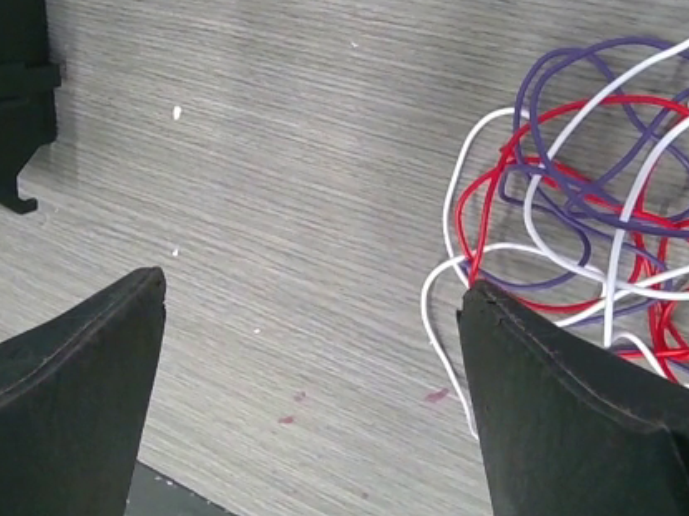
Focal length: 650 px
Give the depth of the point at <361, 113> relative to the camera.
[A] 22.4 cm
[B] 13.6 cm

A

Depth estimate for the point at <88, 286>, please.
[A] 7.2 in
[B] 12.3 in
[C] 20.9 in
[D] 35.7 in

B

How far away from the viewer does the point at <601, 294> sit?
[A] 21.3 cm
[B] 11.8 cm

A

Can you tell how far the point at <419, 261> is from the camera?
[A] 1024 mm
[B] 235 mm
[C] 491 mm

B

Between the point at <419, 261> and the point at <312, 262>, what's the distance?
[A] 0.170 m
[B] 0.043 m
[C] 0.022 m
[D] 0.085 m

B

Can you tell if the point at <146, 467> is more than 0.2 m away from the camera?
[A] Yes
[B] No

A

